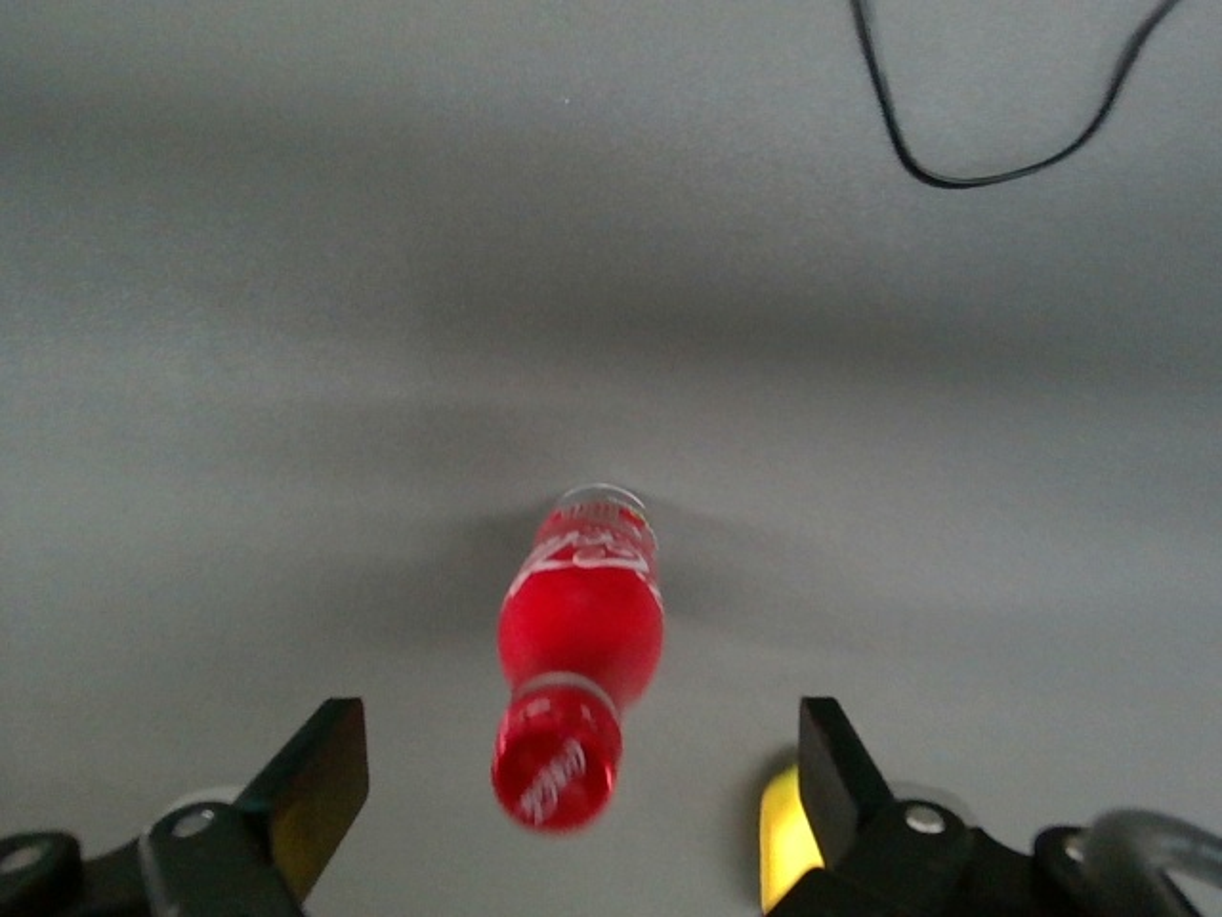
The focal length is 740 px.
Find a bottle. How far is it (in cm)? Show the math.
Location: (579, 640)
Edge pixels: (501, 654), (657, 662)
Apparent size = sqrt((657 - 501)^2 + (662 - 654)^2) = 156 px
Real size ≈ 4.5 cm
Distance = focal length * real size / apparent size = 740 * 4.5 / 156 = 21.3 cm
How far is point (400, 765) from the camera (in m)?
0.358
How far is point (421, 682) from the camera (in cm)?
35.1
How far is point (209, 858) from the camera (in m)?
0.089
